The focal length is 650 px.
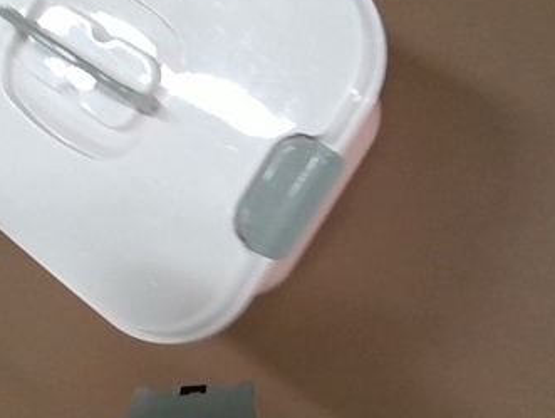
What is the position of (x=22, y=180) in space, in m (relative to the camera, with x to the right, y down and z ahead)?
(-0.162, -0.018, 0.403)

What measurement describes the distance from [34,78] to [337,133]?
20.3cm

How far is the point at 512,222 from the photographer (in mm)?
450

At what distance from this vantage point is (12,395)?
573 millimetres

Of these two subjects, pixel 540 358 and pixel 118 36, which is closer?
pixel 118 36

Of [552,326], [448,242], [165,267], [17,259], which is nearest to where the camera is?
[165,267]

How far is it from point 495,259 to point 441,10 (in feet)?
0.605

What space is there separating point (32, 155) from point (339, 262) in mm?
230

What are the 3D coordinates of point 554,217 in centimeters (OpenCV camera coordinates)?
(18.4, 0.6, 44.2)

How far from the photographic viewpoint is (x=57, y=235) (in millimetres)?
390

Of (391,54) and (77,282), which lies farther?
(391,54)

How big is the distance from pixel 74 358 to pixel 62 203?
0.710 feet

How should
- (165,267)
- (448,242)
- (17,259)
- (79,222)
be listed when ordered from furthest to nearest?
(17,259) > (448,242) > (79,222) > (165,267)

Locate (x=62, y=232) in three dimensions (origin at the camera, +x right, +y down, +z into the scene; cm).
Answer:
(-13.1, 1.4, 38.9)

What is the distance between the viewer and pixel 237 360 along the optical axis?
0.505 meters

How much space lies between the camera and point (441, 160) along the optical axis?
47.1 cm

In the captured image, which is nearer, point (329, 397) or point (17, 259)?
point (329, 397)

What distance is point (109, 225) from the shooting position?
0.377 meters

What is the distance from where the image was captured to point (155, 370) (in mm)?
528

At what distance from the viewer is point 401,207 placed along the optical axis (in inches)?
18.77

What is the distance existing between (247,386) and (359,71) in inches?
8.74

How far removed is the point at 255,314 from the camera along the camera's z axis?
1.657ft
